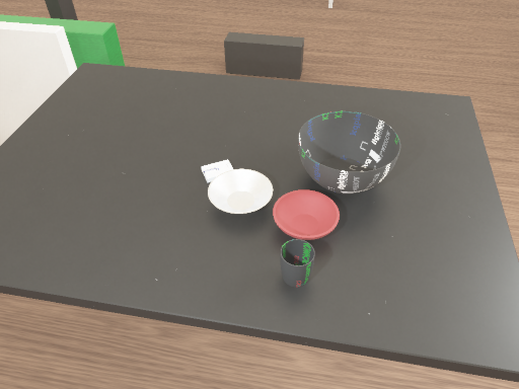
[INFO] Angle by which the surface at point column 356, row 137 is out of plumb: 26 deg
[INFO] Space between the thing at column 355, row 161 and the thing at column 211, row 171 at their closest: 0.141 m
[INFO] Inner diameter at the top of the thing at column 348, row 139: 0.195 m
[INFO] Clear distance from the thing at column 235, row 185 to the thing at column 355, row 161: 0.073 m
